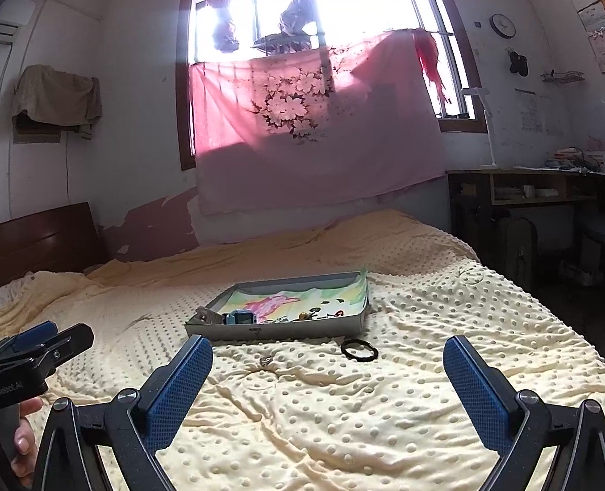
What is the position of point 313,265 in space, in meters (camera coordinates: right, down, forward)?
(0.041, 0.073, 1.018)

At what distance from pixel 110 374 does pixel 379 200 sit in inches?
50.65

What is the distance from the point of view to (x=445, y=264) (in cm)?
65.4

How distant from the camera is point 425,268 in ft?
2.252

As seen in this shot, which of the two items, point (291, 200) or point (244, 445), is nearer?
point (244, 445)

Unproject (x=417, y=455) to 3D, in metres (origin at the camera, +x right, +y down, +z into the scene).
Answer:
(0.095, 0.179, 0.167)

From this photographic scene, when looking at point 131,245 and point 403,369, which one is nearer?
point 403,369

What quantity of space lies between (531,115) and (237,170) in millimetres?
1775

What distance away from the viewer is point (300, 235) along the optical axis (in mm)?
1354

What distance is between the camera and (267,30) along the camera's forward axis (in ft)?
4.076

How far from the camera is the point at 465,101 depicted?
121.0 cm

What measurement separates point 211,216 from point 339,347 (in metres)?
1.267

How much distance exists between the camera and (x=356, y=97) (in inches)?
48.48

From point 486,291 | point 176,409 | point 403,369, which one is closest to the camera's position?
point 176,409

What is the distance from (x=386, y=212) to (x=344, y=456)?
109.6cm

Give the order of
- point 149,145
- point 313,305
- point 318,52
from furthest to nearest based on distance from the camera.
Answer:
point 149,145
point 318,52
point 313,305

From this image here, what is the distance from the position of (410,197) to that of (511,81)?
1.044 metres

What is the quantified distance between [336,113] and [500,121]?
0.948m

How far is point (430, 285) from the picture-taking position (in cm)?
46.8

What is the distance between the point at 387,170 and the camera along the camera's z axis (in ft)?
4.147

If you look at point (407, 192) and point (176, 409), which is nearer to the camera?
point (176, 409)

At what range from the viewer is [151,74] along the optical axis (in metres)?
1.314

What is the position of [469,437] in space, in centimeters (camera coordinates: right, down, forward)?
(13.9, 16.3, 15.7)
